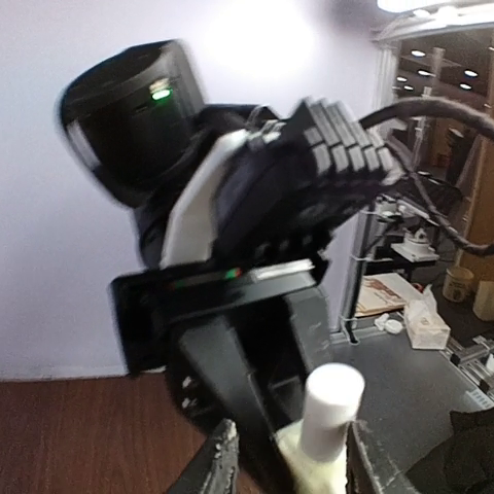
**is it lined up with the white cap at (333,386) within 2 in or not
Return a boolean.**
True

